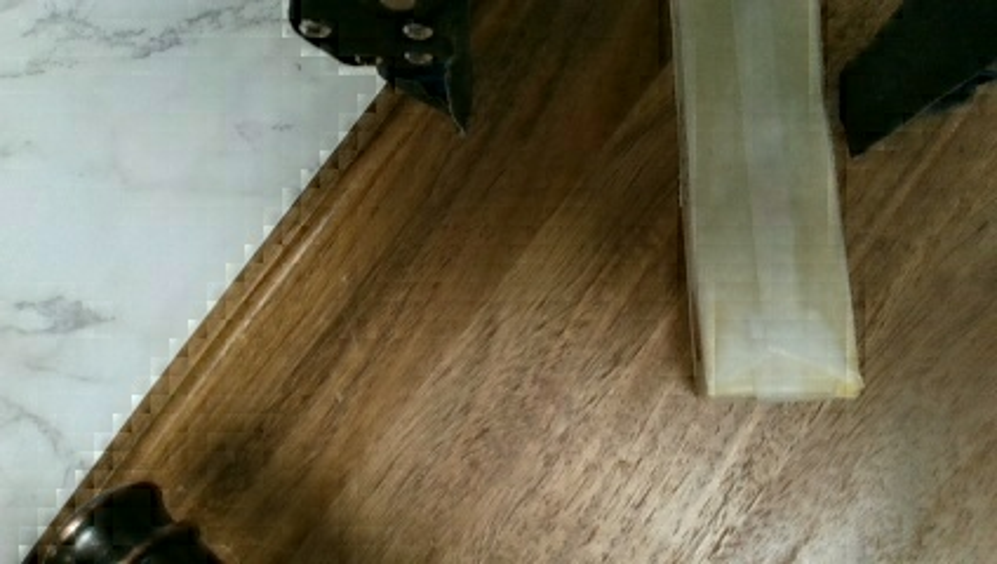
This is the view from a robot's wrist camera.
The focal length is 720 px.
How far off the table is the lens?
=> 195 millimeters.
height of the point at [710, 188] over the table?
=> 23 millimeters.
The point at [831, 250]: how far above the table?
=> 23 millimeters.
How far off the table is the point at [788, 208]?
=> 23 millimeters.
